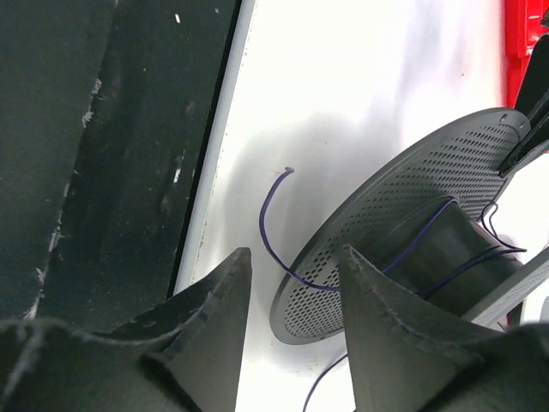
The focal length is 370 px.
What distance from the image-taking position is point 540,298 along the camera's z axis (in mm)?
429

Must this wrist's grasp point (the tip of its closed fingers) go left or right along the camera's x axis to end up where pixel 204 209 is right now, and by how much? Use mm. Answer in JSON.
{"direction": "left", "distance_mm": 48}

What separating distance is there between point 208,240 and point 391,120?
20.0cm

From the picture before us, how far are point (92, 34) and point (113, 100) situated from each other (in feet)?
0.097

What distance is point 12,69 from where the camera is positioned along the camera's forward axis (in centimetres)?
15.6

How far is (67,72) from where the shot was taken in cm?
16.8

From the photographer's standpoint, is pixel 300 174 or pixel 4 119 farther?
pixel 300 174

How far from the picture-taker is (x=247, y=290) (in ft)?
0.411

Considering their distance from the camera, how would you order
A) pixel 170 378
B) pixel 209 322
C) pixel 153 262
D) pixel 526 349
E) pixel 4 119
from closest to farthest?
pixel 526 349 < pixel 170 378 < pixel 209 322 < pixel 4 119 < pixel 153 262

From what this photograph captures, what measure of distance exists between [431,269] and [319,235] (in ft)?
0.231

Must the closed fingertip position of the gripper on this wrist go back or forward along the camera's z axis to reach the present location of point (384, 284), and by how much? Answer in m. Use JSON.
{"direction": "back", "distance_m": 0.051}

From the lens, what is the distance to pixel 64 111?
0.169 metres

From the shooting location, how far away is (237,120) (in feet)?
0.734

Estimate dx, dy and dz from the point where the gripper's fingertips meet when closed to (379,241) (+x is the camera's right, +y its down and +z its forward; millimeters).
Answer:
(50, 1, 53)

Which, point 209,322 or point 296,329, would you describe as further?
point 296,329

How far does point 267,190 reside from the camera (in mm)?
241

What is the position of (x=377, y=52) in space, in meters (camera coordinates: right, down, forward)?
(0.085, -0.127, 0.302)

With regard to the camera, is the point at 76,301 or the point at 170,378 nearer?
the point at 170,378

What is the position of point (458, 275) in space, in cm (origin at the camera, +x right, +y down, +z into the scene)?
(9.4, 3.5, 18.2)

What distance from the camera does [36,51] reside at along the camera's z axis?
0.527ft

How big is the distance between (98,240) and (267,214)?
0.101 m

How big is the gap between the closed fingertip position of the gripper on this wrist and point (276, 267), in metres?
0.105

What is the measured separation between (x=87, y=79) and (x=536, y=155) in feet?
0.830

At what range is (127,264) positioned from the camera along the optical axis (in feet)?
0.623

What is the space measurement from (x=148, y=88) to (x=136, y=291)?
0.338 feet

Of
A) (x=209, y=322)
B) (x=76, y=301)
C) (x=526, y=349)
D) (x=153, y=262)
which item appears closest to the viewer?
(x=526, y=349)

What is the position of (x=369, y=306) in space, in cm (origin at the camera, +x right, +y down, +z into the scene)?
(2.2, 2.3, 8.5)
